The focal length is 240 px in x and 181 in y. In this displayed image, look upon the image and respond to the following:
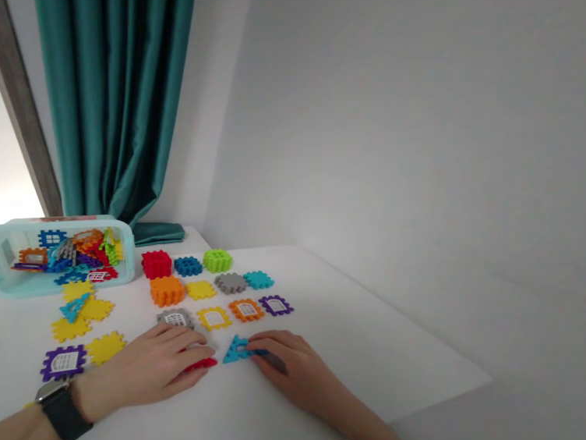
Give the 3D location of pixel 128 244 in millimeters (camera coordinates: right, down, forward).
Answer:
(-273, 55, 359)

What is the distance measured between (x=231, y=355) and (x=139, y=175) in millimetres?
828

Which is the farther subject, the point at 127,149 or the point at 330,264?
the point at 127,149

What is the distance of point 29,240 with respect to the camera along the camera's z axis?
0.32m

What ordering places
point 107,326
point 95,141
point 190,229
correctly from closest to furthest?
point 107,326 < point 95,141 < point 190,229

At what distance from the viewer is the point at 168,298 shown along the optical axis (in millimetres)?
367

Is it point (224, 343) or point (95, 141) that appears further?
point (95, 141)

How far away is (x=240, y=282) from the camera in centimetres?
48.0

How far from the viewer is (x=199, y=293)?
430mm

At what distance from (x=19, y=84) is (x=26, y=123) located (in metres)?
0.13

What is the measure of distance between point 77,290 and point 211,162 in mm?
898

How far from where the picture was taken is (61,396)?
15.0 cm

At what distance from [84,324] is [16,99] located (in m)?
0.88

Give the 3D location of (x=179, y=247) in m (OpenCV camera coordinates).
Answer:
(-0.457, 0.151, 0.966)

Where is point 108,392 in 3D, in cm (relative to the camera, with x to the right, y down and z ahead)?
(-17.1, 23.3, 17.9)

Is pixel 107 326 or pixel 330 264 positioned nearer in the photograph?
pixel 107 326

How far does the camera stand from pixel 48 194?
2.250 feet

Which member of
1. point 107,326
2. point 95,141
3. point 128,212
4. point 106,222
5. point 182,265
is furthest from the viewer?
point 128,212

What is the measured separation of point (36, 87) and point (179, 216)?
82.6 centimetres

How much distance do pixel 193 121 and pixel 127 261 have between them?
0.91 metres

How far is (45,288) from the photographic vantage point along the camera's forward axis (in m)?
0.29

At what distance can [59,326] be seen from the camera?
9.98 inches

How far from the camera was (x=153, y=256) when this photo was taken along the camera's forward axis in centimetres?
42.7
